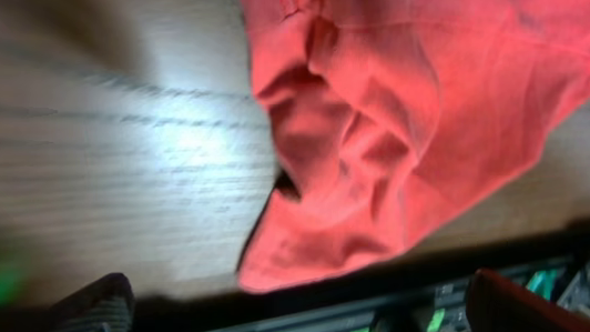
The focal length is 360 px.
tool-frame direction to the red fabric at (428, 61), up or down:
Up.
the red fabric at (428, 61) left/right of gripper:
Right.
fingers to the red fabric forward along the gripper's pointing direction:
96 mm.
